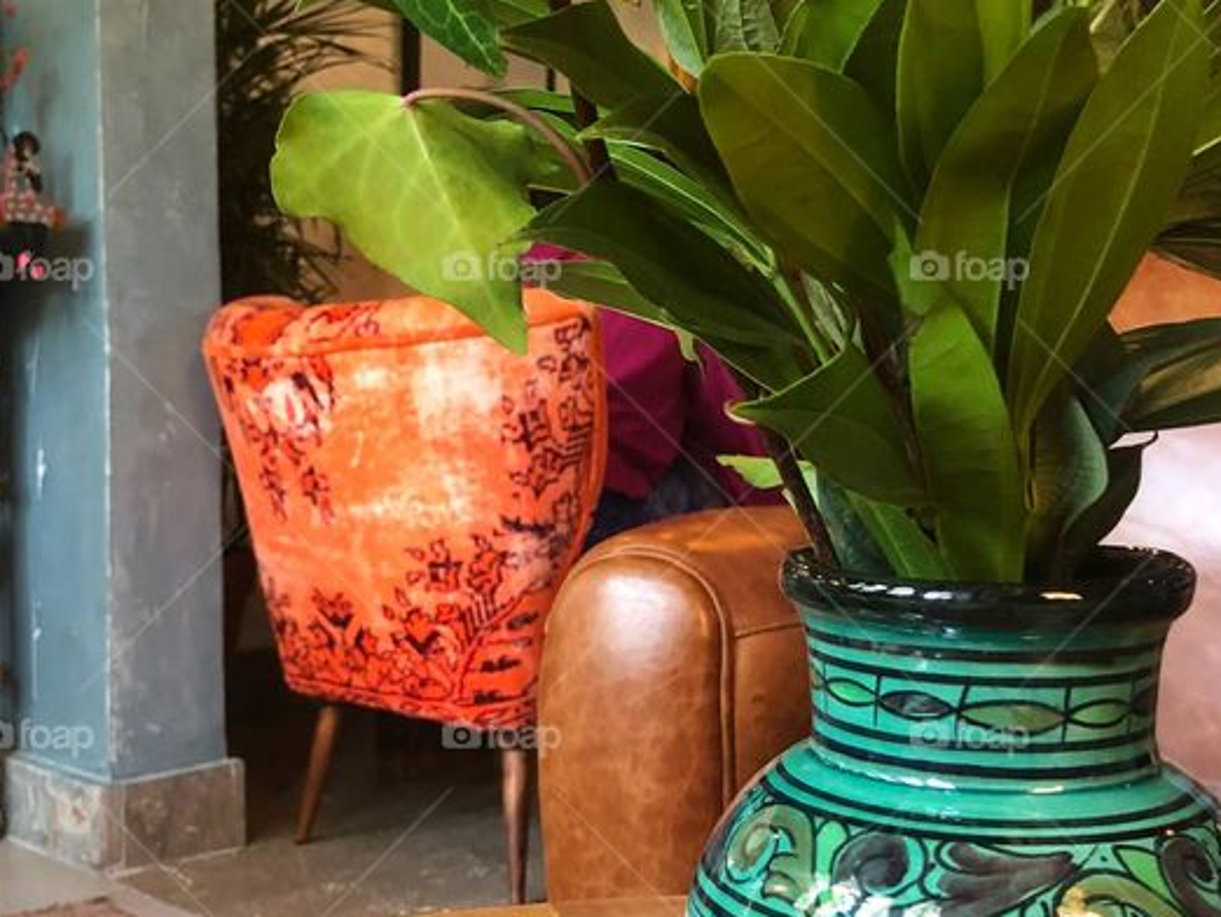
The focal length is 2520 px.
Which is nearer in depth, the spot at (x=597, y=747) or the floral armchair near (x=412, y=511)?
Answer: Going with the spot at (x=597, y=747).
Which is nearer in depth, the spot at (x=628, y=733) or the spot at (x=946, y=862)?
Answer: Going with the spot at (x=946, y=862).
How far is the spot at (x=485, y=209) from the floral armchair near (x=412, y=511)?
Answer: 1.62 metres or so.
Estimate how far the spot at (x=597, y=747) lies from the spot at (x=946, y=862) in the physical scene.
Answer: approx 0.67 metres
